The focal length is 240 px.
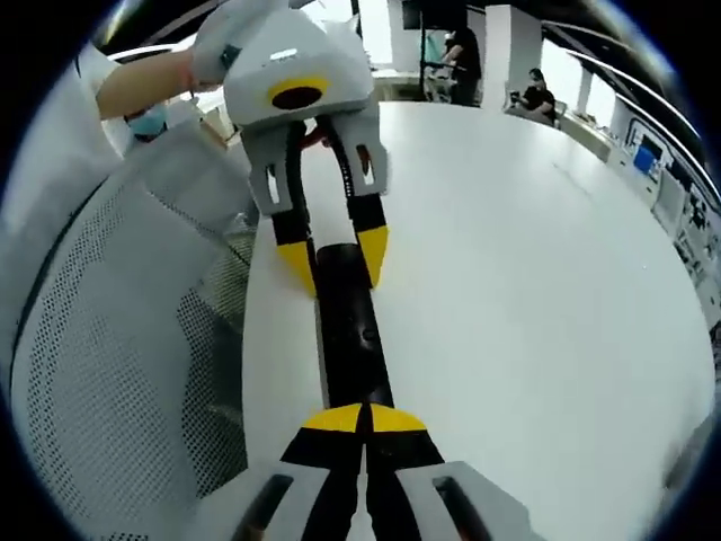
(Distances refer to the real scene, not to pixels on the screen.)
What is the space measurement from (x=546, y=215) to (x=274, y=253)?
331 millimetres

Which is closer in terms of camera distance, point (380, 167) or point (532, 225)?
point (380, 167)

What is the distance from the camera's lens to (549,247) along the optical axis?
7.87 inches

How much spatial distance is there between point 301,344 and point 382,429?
9.9 centimetres

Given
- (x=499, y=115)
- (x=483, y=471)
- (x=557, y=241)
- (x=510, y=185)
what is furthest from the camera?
(x=499, y=115)

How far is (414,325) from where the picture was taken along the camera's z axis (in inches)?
6.48

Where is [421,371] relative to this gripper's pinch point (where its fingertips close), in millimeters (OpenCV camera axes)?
(28, -2, 18)

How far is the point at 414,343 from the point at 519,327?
8.8cm

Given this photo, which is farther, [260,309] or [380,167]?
[260,309]

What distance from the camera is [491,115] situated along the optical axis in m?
0.542

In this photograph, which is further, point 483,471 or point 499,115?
point 499,115

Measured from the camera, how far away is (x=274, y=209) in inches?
5.69

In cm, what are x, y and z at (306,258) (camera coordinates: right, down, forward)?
(-3.8, -2.1, 16.2)

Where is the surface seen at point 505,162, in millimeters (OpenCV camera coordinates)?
(247, -217, 312)

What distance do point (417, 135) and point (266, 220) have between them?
0.324 meters

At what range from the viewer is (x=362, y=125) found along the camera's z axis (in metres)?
0.120

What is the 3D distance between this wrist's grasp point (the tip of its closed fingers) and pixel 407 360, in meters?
0.031

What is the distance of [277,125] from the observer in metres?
0.113

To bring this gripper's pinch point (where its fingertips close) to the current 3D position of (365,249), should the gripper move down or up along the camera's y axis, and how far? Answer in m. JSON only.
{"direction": "up", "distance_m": 0.082}

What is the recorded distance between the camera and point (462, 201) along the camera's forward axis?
244 mm

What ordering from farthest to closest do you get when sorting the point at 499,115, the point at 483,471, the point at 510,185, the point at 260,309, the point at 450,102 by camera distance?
the point at 450,102 → the point at 499,115 → the point at 510,185 → the point at 260,309 → the point at 483,471

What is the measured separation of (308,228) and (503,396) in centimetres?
17.8

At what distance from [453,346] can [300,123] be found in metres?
0.184

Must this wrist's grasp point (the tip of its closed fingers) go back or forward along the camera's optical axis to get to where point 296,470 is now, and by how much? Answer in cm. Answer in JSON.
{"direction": "back", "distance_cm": 7.8}

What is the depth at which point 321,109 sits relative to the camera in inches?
3.92

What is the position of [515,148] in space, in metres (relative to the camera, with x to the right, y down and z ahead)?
(0.327, -0.300, 0.362)

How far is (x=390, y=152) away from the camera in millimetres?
324
